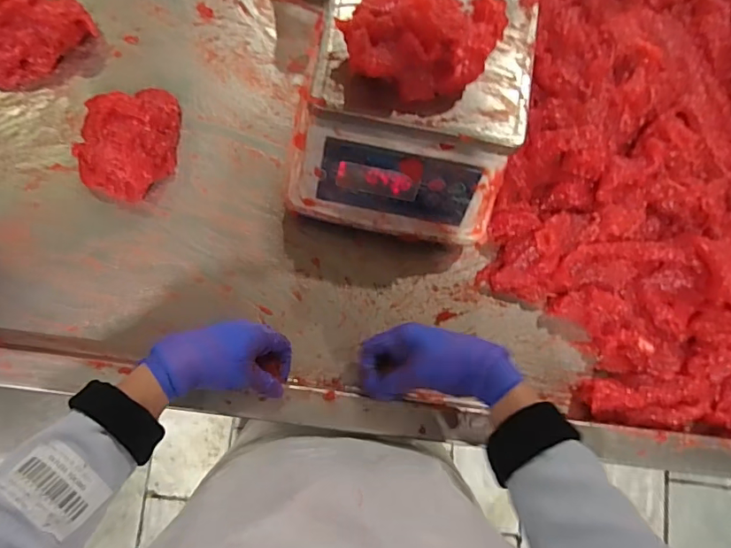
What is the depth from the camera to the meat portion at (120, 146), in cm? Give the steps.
Edges: (127, 93), (127, 203)
Physical size parallel to the image plane ~ 12.7 cm
Apparent size = 203 - 93 = 110 px
Focal length ~ 500 px
Distance from the camera = focal length * physical size / apparent size = 500 * 12.7 / 110 = 57.7 cm
